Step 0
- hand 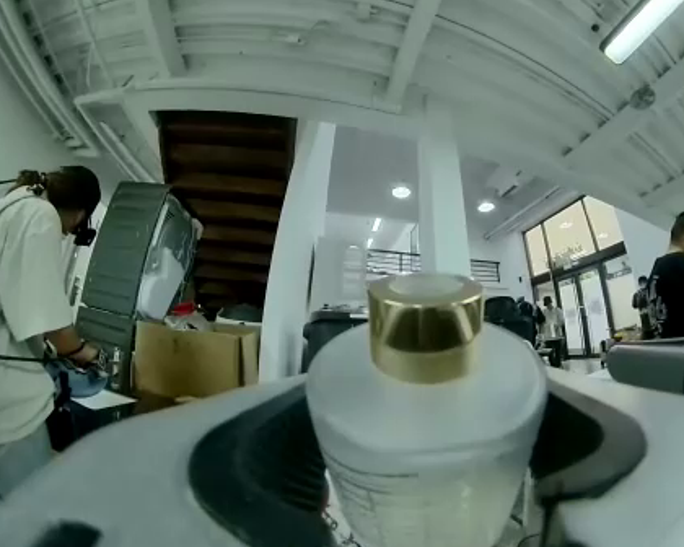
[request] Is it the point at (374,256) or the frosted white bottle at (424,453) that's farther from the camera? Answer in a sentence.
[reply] Between the frosted white bottle at (424,453) and the point at (374,256), the one that lies farther from the camera is the point at (374,256).
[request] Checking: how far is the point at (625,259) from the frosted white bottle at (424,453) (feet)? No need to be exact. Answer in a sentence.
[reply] Between the point at (625,259) and the frosted white bottle at (424,453), the distance is 23 feet.
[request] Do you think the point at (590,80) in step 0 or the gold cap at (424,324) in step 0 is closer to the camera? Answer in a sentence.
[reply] The nearer to the camera, of the point at (590,80) in step 0 and the gold cap at (424,324) in step 0, is the gold cap at (424,324) in step 0.
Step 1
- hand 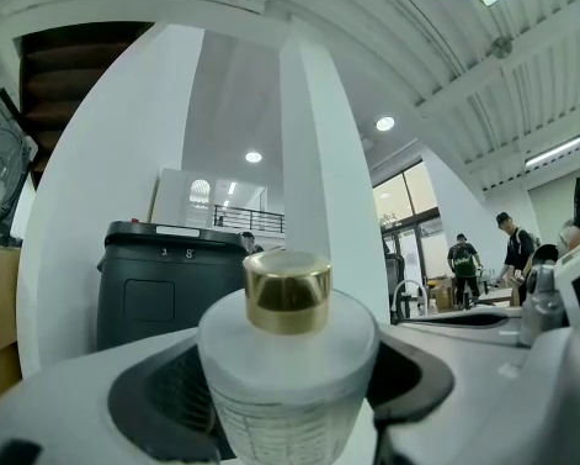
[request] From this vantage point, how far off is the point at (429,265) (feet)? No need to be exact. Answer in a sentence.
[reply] The point at (429,265) has a depth from the camera of 16 feet.
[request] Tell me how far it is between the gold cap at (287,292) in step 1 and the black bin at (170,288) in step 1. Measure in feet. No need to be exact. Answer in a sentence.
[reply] The vector from the gold cap at (287,292) in step 1 to the black bin at (170,288) in step 1 has a length of 2 feet.
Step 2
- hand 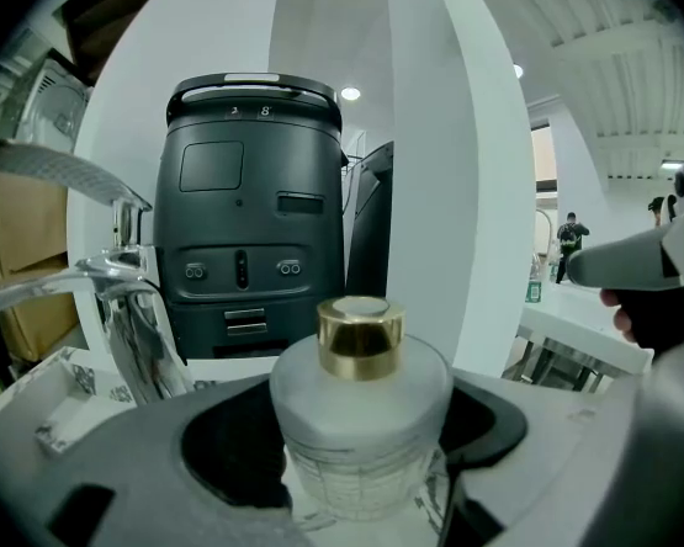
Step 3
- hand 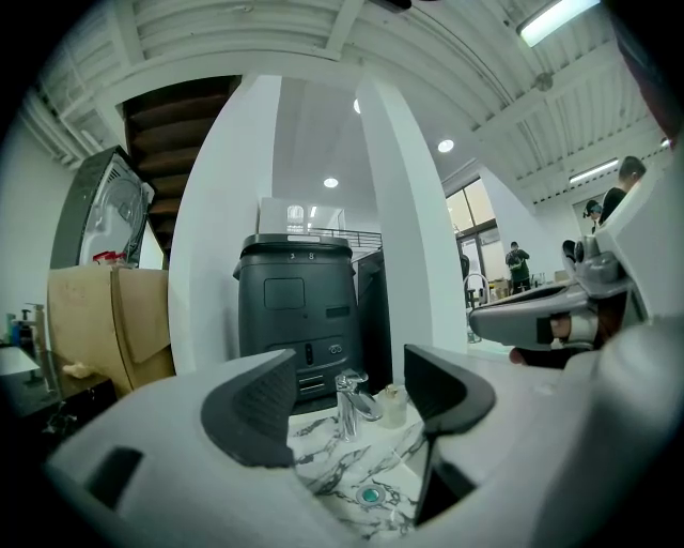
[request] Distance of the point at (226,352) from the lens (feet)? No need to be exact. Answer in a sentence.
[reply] Seen from the camera, the point at (226,352) lies at a depth of 2 feet.
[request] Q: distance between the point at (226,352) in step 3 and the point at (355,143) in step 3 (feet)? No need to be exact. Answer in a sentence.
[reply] The distance from the point at (226,352) in step 3 to the point at (355,143) in step 3 is 19 feet.
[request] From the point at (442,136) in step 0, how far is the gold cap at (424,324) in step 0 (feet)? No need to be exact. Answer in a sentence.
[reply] As the crow flies, the point at (442,136) in step 0 to the gold cap at (424,324) in step 0 is 6 feet.
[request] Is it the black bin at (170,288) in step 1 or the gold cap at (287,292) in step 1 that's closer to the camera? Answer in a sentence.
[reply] Between the black bin at (170,288) in step 1 and the gold cap at (287,292) in step 1, the one that comes first in depth is the gold cap.
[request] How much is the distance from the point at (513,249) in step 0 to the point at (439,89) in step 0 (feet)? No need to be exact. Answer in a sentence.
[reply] From the point at (513,249) in step 0 to the point at (439,89) in step 0 it is 22 feet.
